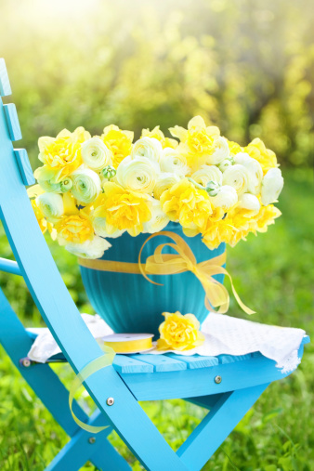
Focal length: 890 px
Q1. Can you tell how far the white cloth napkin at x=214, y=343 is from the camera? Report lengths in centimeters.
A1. Approx. 136.4 centimeters

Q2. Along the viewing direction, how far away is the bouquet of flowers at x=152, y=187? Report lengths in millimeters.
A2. Approx. 1263 millimeters

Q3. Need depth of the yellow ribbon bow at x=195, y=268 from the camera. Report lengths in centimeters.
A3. Approx. 133.7 centimeters

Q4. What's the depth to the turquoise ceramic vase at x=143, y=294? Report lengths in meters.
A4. Approx. 1.356 meters

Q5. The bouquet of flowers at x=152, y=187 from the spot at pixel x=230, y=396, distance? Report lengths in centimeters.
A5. Approx. 34.4 centimeters

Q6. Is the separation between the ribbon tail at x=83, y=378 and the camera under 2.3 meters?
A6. Yes

